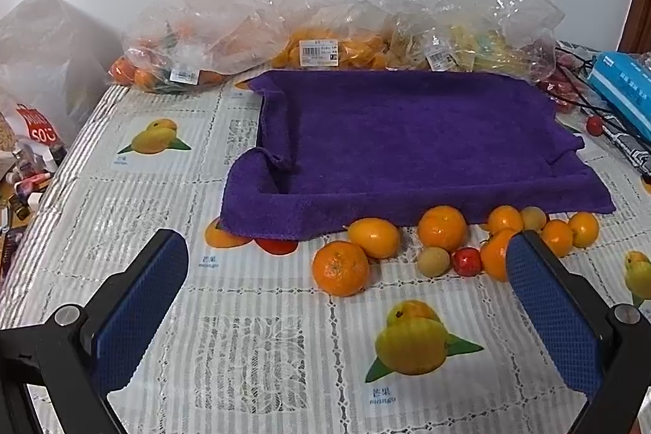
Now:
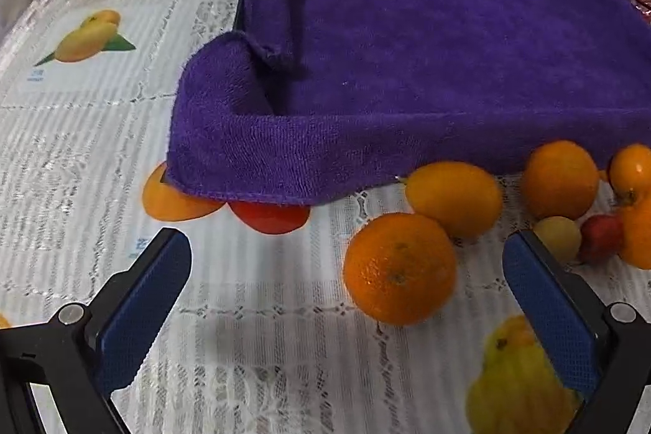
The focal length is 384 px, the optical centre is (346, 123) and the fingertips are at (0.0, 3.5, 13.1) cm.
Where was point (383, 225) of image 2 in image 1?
[330, 245]
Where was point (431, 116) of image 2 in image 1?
[367, 194]
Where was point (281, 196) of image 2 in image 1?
[283, 235]
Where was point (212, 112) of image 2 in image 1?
[247, 191]
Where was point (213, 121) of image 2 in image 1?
[247, 196]
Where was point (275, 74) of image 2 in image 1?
[280, 172]
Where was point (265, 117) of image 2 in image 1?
[275, 195]
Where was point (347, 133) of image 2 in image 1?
[316, 203]
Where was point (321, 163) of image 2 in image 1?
[303, 218]
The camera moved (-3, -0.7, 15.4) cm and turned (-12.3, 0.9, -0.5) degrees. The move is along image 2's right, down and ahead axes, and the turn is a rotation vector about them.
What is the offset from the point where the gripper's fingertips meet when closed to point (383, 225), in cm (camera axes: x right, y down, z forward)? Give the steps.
In image 1: (330, 245)
Lens distortion: small
With the camera's turn undone = (330, 245) rotated by (12.3, -0.9, 0.5) degrees = (324, 159)
Shift in y = 159 - 225 = -66 px
Pixels from centre = 159 - 123 = 36 px
Depth = (focal length · move down - pixels from centre · move ahead) / shift = (384 · (-0.7) - 36 · 15.4) / (-66) = (-268.8 - 554.4) / (-66) = -823.2 / (-66) = 12.5 cm
Right of the camera = (x - centre x) · depth / focal length = (383 - 346) · 12.5 / 384 = 1.2 cm
Down from the camera = (y - centre y) · depth / focal length = (225 - 123) · 12.5 / 384 = 3.3 cm
From the fingertips = (right, down, depth) - fingertips = (1.2, 3.3, 12.5) - (0.0, 3.5, 13.1) = (1.2, -0.2, -0.6) cm
If I closed now, would that point be between the fingertips? yes
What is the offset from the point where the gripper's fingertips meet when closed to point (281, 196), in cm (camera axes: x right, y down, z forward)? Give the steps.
In image 1: (283, 235)
Lens distortion: too large to triangulate
Depth by eye ≈ 16.0 cm
Right of the camera = (x - centre x) · depth / focal length = (281 - 346) · 16.0 / 384 = -2.7 cm
Down from the camera = (y - centre y) · depth / focal length = (196 - 123) · 16.0 / 384 = 3.0 cm
From the fingertips = (right, down, depth) - fingertips = (-2.7, 3.0, 16.0) - (0.0, 3.5, 13.1) = (-2.7, -0.5, 2.9) cm
If I closed now, would that point be between the fingertips? no
